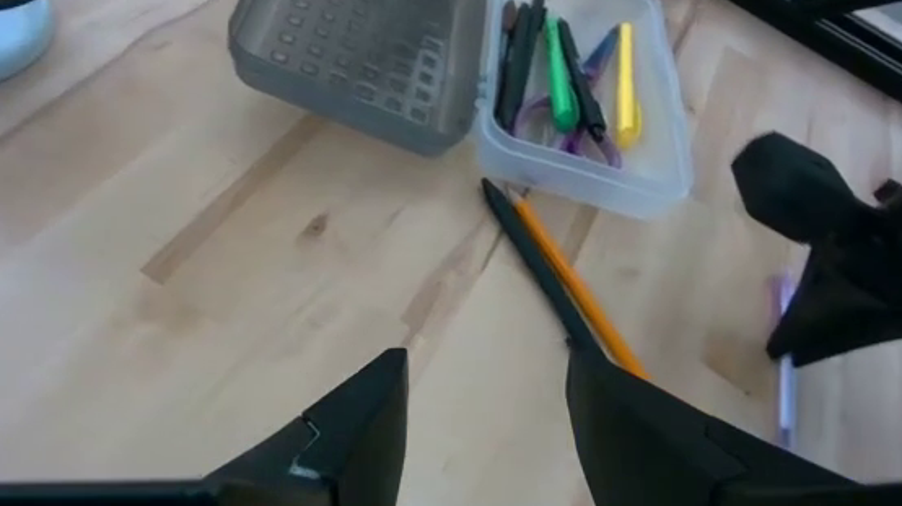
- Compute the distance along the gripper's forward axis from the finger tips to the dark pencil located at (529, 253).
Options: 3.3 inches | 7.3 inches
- 7.3 inches
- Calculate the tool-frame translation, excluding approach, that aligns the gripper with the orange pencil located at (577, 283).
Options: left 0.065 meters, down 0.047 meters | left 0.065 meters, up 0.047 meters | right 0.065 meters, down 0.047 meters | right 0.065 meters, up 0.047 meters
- right 0.065 meters, down 0.047 meters
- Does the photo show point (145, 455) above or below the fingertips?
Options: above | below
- below
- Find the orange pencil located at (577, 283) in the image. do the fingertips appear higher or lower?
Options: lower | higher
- lower
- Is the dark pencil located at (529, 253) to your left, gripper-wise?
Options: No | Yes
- No
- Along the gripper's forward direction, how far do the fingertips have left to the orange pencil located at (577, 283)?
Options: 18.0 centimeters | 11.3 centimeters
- 18.0 centimeters
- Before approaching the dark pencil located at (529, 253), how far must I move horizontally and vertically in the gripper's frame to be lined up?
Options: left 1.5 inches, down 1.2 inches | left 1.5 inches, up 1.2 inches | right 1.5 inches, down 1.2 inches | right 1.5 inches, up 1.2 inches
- right 1.5 inches, down 1.2 inches
